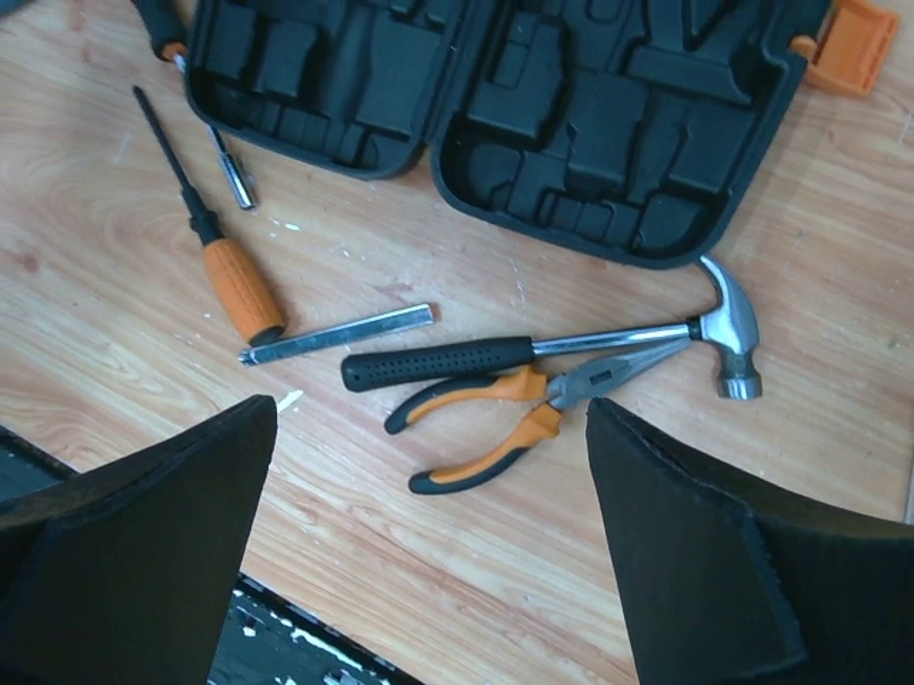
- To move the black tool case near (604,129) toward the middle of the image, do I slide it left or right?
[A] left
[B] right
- [A]
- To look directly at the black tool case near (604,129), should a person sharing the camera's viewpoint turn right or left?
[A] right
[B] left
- [A]
